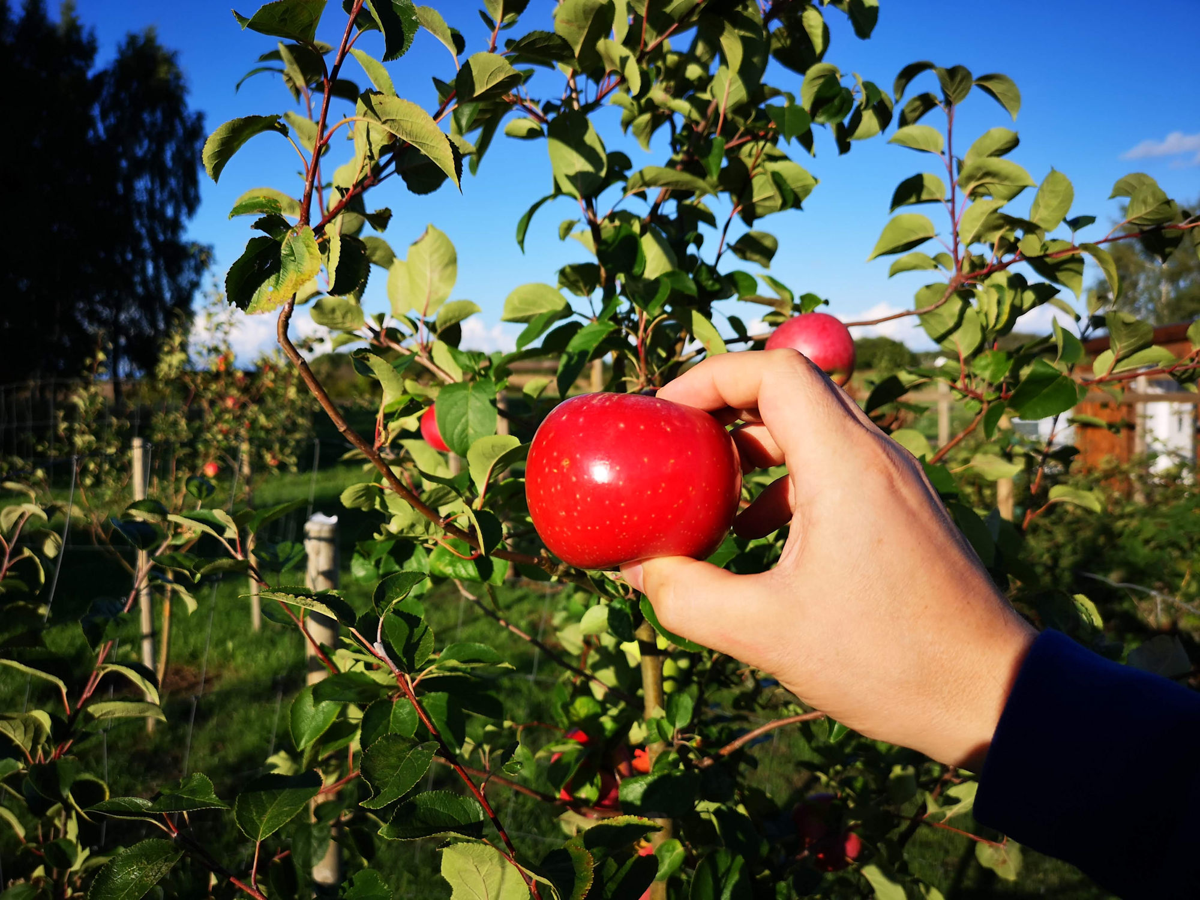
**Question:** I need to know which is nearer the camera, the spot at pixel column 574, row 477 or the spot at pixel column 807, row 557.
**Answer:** spot at pixel column 807, row 557

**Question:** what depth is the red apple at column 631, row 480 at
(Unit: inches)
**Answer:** 13

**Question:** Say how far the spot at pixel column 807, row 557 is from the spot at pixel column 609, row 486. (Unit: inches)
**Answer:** 3

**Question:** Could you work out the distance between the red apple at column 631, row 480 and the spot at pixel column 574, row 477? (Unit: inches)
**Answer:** 1

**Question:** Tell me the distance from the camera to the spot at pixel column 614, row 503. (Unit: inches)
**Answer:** 13

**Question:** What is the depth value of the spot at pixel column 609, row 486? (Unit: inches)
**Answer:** 13

